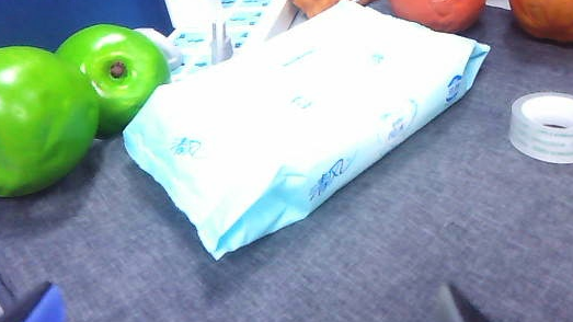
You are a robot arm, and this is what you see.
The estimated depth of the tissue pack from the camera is 26.8 centimetres.
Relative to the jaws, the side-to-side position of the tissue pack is 1.1 centimetres to the right.
